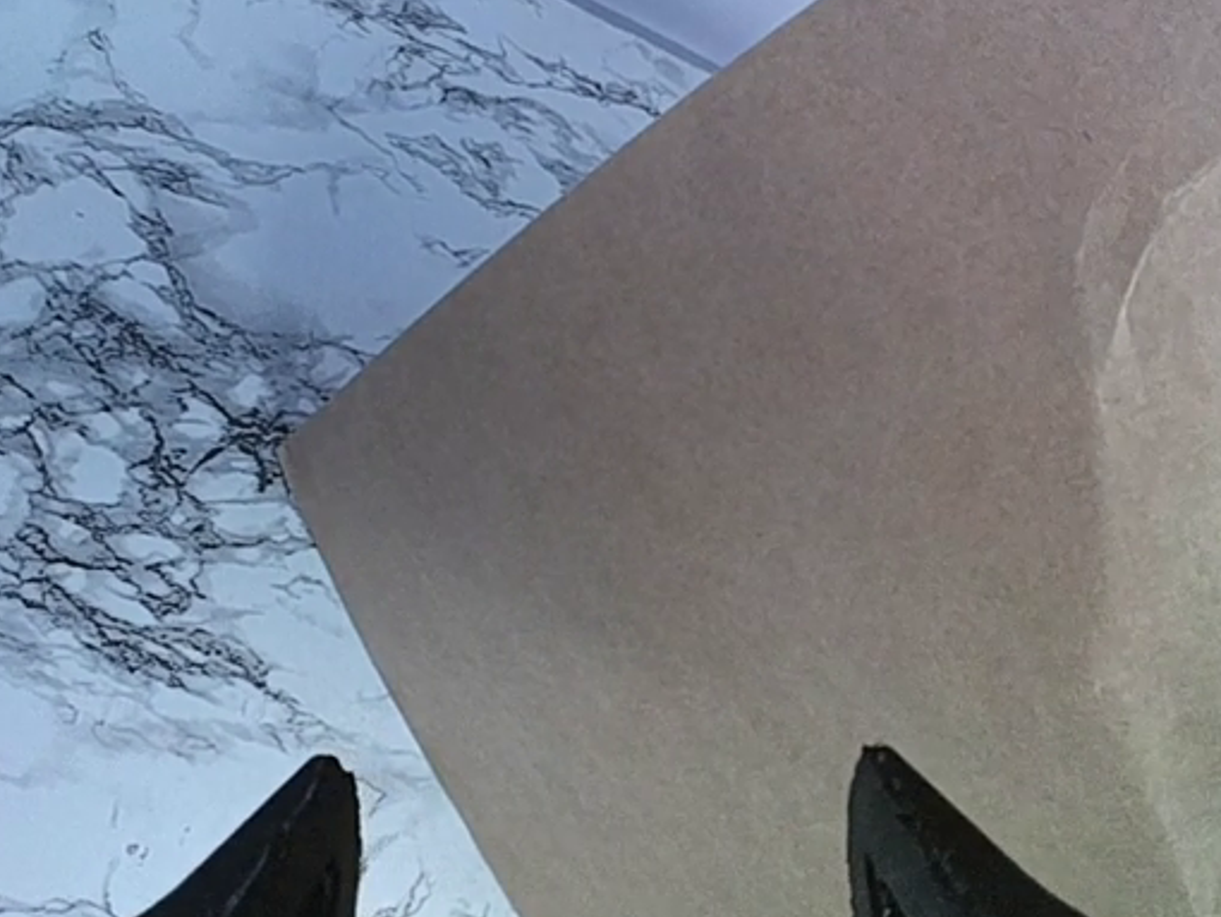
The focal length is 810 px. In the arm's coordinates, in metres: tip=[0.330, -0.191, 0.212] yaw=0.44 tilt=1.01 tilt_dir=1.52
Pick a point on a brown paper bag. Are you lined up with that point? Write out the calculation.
Brown paper bag: pixel (714, 501)
Where the gripper would land if lowered vertically: (252, 730)
Gap right in the image ≈ 0.045 m
Gap up in the image ≈ 0.051 m
Image right, in the arm's axes = (cos(yaw), sin(yaw)) = (cos(0.44), sin(0.44)) = (0.905, 0.426)
Image up, in the arm's axes = (-sin(yaw), cos(yaw)) = (-0.426, 0.905)
Move = gap right × image right + gap up × image up = 0.045 × (0.905, 0.426) + 0.051 × (-0.426, 0.905) = (0.019, 0.065) m
New position = tip + move = (0.330, -0.191) + (0.019, 0.065) = (0.349, -0.126) m
Distance to move = √(0.019² + 0.065²) = 0.068 m
Lined up (within 0.02 m)? 0.068 ≥ 0.02, so no
